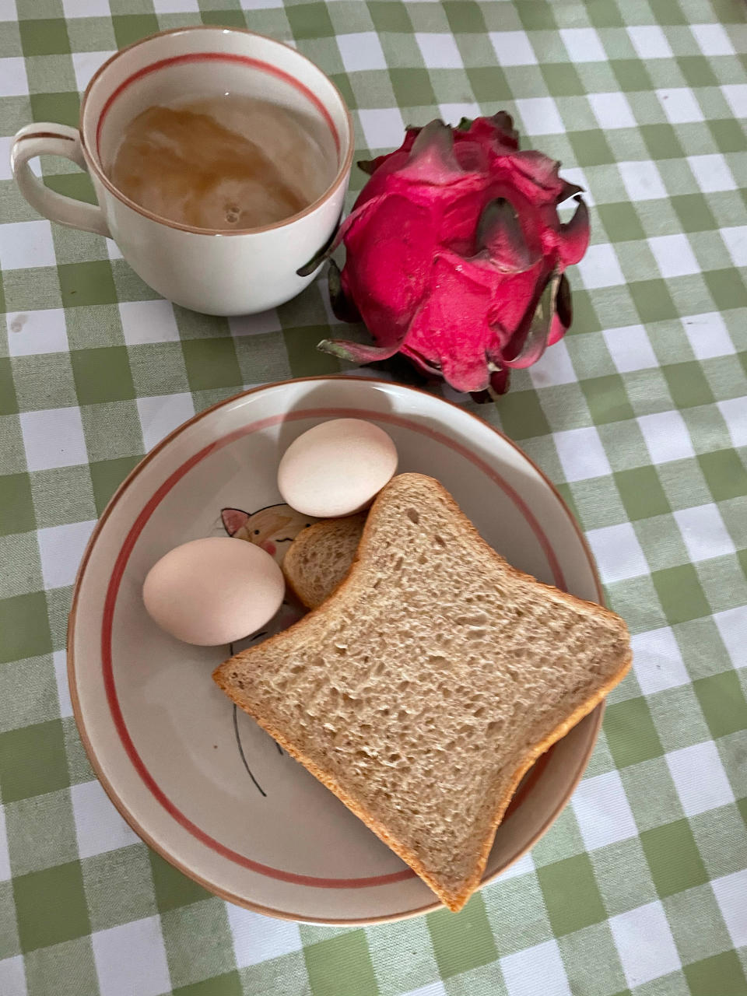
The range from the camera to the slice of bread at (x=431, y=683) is 14.9 in.
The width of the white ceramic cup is 3.9 in.
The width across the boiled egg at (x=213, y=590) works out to 1.5 in.
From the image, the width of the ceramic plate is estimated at 7.9 in.
